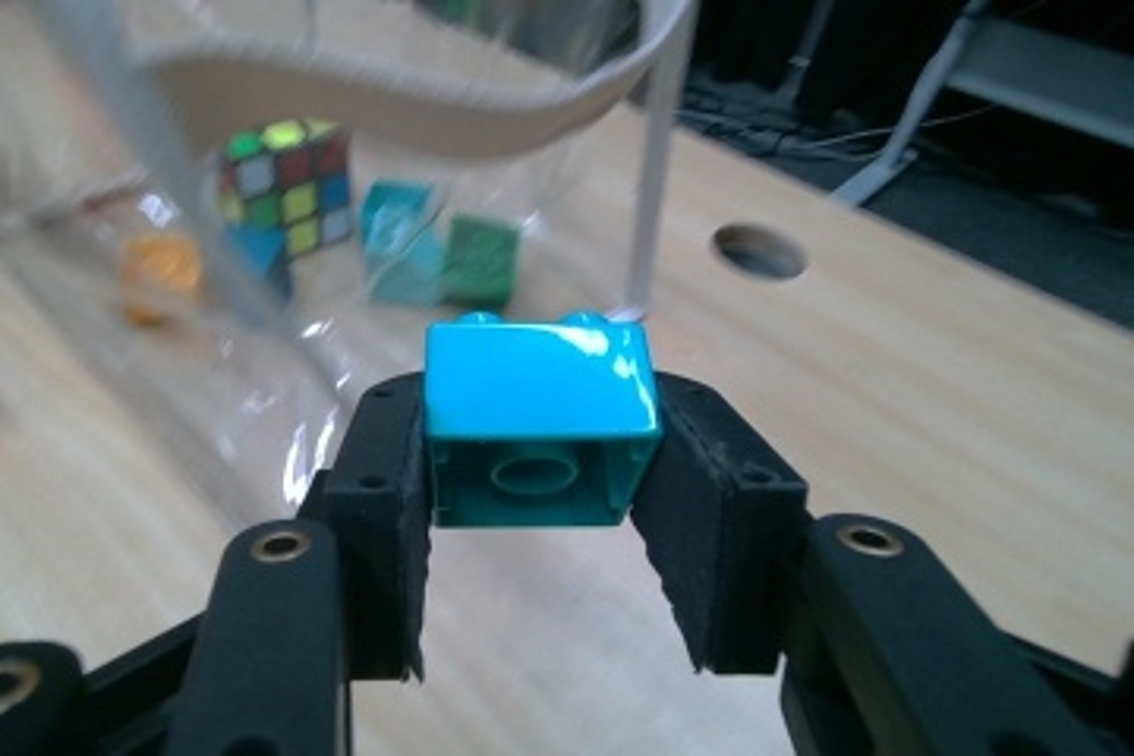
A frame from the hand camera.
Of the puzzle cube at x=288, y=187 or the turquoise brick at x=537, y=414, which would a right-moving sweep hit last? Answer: The turquoise brick
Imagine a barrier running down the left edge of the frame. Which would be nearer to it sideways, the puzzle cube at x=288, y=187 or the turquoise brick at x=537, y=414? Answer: The puzzle cube
